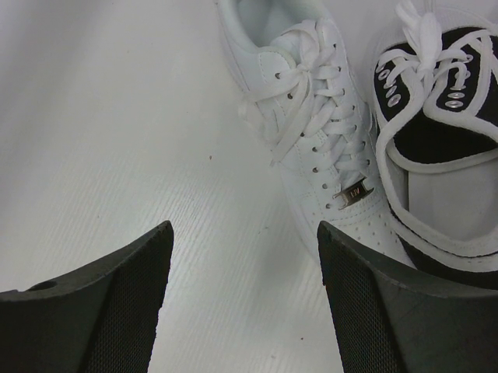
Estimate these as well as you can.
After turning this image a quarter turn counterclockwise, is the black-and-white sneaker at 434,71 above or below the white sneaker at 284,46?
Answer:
above
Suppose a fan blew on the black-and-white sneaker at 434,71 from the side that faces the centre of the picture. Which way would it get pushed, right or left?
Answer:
right
